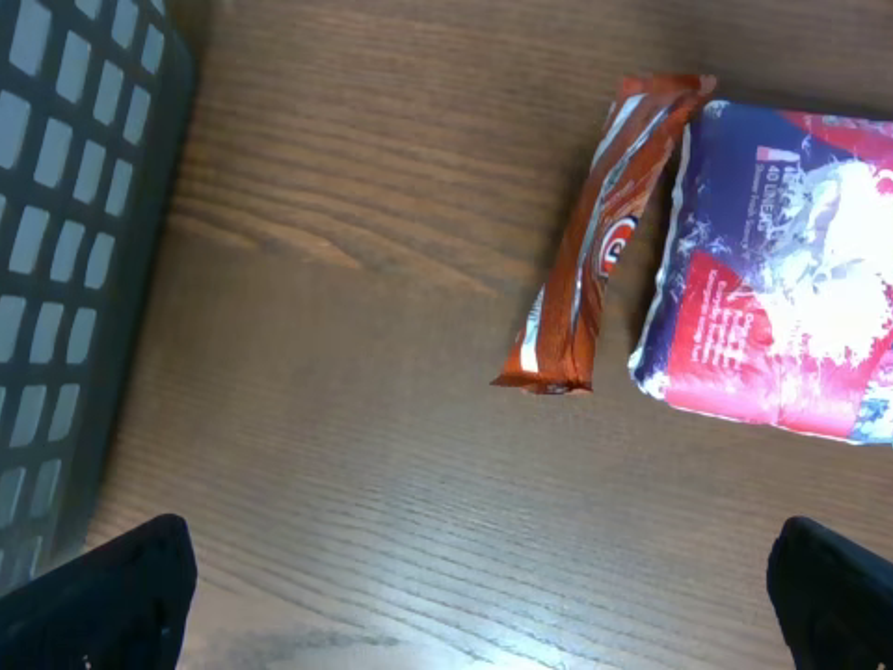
The separation between the fingertips and the orange-red foil packet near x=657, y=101 measures 25.5 cm.
